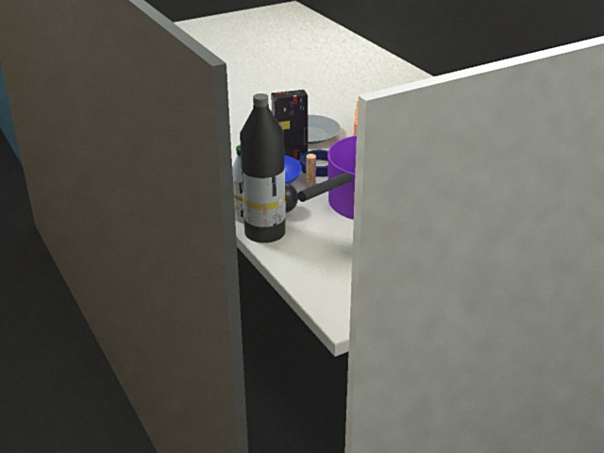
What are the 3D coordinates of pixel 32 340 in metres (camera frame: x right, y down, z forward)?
(-0.813, 0.343, 2.461)

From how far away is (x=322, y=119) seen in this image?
216.5cm

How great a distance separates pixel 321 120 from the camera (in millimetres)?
2164

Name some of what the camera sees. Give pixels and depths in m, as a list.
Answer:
- cylinder (310, 170): 1.874 m

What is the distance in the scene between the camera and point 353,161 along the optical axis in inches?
74.67

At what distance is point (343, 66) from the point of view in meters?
2.525

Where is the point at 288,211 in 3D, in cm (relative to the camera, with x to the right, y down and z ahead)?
(-3.0, -3.2, 178.7)

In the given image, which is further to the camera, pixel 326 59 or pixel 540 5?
pixel 326 59

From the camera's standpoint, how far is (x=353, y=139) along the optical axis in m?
1.866

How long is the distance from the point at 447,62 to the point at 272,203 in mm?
970

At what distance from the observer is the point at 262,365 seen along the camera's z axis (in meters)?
2.363

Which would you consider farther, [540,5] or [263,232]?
[540,5]

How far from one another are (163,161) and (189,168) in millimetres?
123

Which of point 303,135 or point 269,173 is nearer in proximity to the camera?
point 269,173

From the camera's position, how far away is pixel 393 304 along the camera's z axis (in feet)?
4.383

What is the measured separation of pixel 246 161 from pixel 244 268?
1.191m

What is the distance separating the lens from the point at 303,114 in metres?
1.948

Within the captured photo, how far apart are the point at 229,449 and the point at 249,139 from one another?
583 mm
